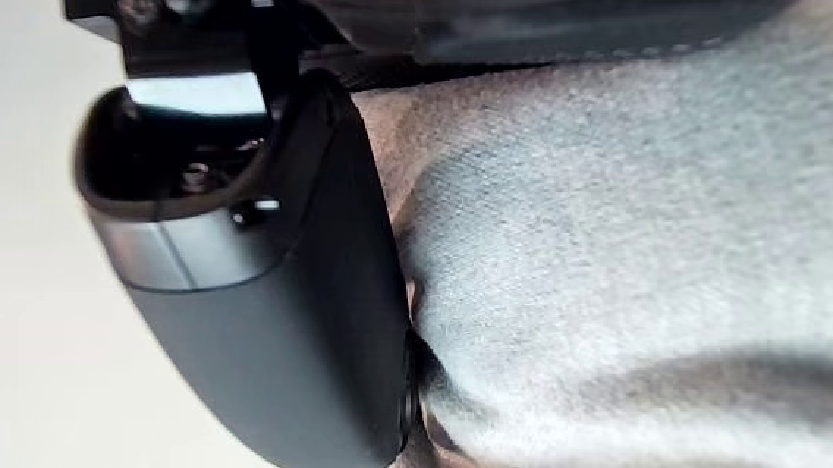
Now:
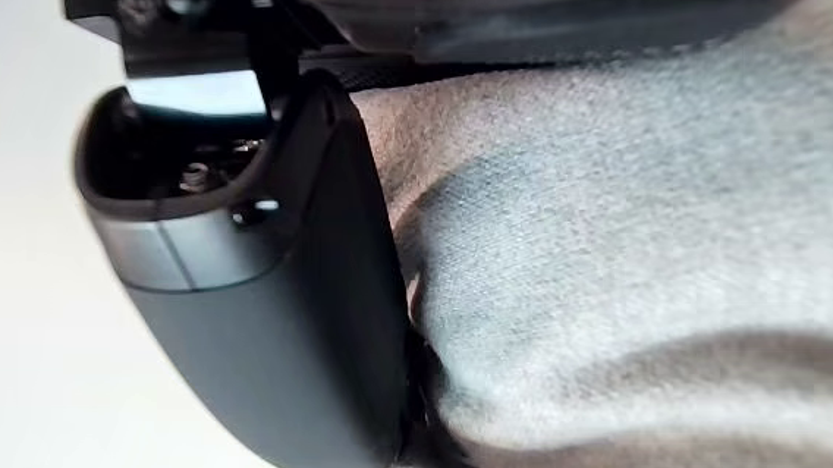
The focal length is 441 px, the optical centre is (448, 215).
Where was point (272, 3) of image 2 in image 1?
on the gripper
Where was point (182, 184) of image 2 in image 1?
on the gripper
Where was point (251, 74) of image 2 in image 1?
on the gripper
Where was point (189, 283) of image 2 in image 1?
on the gripper
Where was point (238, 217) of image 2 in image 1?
on the gripper
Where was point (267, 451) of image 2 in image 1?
on the gripper
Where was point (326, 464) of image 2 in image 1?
on the gripper
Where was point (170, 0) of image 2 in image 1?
on the gripper
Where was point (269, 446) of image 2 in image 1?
on the gripper
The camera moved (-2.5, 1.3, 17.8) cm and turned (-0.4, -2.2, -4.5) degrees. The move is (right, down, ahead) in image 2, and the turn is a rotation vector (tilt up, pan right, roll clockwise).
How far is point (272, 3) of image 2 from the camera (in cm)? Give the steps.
Same point in image 1: it moves with the camera, so can't triangulate
Depth ≈ 5.5 cm
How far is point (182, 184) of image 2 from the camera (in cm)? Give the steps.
Same point in image 1: it moves with the camera, so can't triangulate
Depth ≈ 5.5 cm
